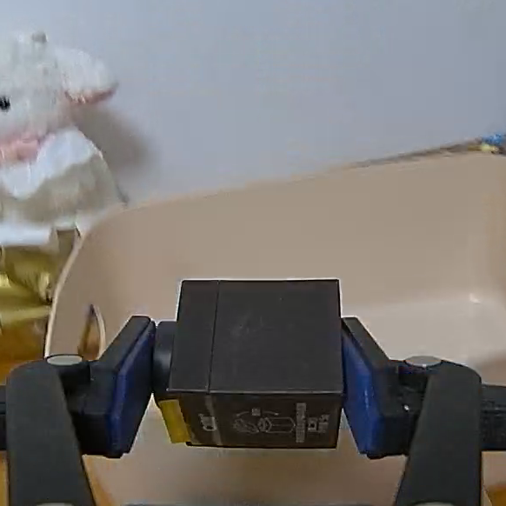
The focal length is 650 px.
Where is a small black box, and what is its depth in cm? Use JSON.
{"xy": [256, 348], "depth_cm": 13.3}
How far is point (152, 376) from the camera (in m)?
0.133
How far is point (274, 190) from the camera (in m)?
0.438
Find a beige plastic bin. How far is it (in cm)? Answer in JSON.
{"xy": [430, 246], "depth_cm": 46.0}
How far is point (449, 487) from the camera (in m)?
0.066
